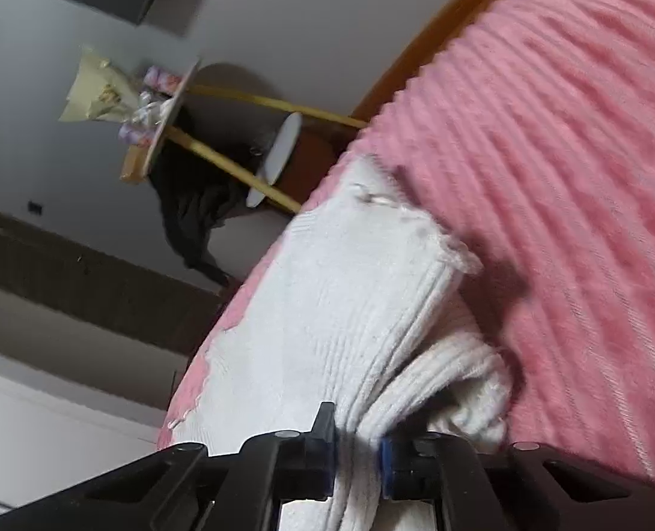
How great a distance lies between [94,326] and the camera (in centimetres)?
308.1

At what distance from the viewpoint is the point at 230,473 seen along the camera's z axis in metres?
0.076

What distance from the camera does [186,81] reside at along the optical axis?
1.356 meters

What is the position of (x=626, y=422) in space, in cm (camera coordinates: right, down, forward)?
(8.3, 4.2, 9.8)

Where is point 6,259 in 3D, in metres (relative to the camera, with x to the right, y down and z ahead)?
(-2.264, -0.110, 2.548)

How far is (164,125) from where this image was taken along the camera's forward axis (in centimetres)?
137.4

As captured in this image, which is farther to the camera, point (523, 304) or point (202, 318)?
point (202, 318)

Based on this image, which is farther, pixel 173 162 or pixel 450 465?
pixel 173 162

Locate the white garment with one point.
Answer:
[350, 312]

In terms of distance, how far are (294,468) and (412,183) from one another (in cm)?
18.2

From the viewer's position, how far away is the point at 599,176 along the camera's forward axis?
133mm

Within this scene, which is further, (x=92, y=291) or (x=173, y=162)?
(x=92, y=291)

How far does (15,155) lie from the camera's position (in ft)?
6.271

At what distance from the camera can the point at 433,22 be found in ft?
4.618

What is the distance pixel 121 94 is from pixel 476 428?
1.633 m

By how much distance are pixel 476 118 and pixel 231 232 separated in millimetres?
1600

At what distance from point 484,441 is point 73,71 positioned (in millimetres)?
2079

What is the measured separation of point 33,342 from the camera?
9.096 feet
